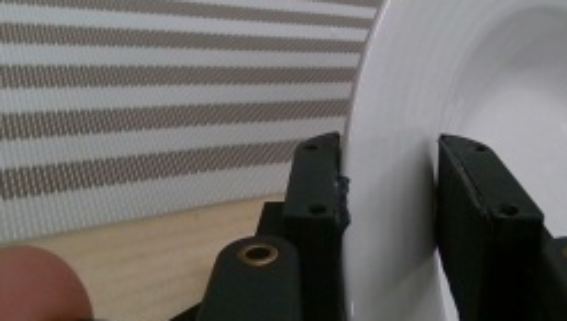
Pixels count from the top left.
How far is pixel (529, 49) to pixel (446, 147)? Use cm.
The distance is about 8.4 cm.
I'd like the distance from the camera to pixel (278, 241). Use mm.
It's roughly 75 mm from the lens.
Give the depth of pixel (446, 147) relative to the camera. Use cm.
The depth is 9.4 cm.
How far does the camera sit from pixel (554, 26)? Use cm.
Around 15.3 cm.
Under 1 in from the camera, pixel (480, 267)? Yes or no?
no
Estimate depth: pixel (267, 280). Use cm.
It's roughly 6.7 cm from the lens.
